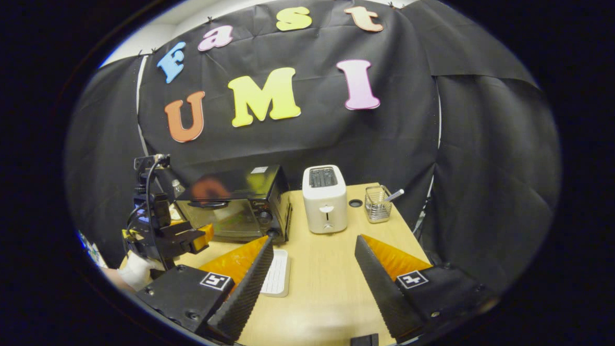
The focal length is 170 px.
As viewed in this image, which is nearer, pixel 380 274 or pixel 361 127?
pixel 380 274

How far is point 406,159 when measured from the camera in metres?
0.739

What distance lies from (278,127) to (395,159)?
1.954 ft

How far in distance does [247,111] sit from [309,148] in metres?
0.370

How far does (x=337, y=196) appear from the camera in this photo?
0.411m

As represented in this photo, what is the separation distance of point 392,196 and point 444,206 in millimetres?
574

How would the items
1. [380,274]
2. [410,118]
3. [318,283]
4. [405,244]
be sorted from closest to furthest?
[380,274]
[318,283]
[405,244]
[410,118]

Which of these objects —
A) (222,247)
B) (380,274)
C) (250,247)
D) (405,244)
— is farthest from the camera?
(222,247)

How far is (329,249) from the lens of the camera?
400 mm

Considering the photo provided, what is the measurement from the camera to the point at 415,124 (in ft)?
2.191

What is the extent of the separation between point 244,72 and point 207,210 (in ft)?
2.387

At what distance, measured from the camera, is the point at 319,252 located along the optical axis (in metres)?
0.395

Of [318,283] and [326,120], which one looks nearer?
[318,283]

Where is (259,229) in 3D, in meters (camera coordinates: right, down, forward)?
(-0.127, 0.170, 0.408)

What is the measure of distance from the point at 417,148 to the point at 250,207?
81.0 cm

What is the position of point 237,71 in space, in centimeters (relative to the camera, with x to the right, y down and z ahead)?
(-35.3, -58.0, 63.7)

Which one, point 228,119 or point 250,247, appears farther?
point 228,119

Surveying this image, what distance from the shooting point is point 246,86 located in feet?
2.208

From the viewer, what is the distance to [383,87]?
61.7cm

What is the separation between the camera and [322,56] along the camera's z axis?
593 mm

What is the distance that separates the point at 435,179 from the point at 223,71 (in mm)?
1336

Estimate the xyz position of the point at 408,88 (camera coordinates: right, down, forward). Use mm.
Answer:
(493, -466, 601)

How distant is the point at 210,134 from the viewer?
2.473 feet
